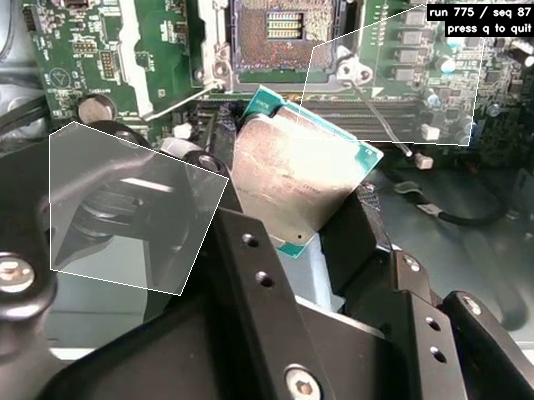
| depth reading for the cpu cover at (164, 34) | 244mm. |
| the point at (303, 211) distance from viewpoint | 147mm. |
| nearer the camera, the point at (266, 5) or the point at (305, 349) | The point at (305, 349). |
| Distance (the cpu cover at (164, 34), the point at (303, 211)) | 153mm. |
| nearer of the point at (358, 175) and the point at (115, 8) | The point at (358, 175). |
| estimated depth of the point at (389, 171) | 296mm. |
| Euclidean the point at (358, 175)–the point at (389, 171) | 162mm. |
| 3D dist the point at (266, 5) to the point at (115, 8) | 82mm. |
